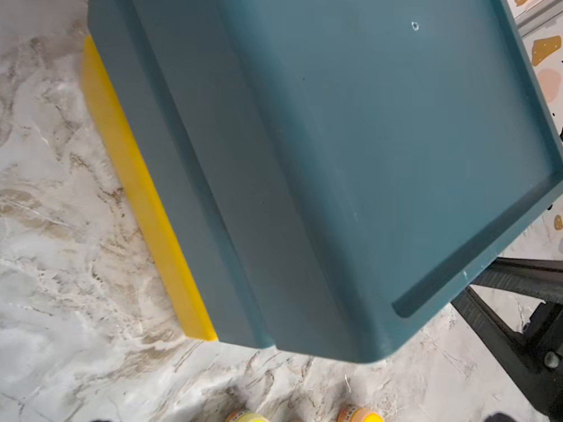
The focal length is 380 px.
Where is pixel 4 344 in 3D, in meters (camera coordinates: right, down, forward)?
(-0.182, 0.082, 0.253)

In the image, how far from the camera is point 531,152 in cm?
19.7

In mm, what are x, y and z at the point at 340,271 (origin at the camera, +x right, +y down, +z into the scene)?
(20, 19, 123)

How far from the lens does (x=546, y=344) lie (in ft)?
0.569

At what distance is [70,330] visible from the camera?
10.70 inches

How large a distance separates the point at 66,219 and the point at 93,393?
12.0cm

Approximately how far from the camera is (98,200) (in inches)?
11.80

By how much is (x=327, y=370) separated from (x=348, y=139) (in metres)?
0.292

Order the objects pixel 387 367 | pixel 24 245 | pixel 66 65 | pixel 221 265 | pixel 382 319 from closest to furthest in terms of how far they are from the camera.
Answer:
pixel 382 319, pixel 221 265, pixel 24 245, pixel 66 65, pixel 387 367

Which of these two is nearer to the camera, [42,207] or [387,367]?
[42,207]

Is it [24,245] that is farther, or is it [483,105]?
[24,245]

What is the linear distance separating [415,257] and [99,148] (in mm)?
267

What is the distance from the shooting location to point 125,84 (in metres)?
0.219

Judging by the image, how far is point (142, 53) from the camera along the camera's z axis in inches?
7.44

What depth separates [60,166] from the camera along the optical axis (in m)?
0.292

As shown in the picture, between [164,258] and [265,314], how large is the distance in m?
0.132

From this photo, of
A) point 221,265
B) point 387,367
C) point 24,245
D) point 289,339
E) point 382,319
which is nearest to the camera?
point 382,319

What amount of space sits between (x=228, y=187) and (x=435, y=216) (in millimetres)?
86

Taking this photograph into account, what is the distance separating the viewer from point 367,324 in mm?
122

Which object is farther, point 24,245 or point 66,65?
point 66,65

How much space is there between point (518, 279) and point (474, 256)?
0.151 feet

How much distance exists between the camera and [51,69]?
30.5 cm

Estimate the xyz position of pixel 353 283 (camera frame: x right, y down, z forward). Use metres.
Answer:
(0.024, 0.023, 0.122)
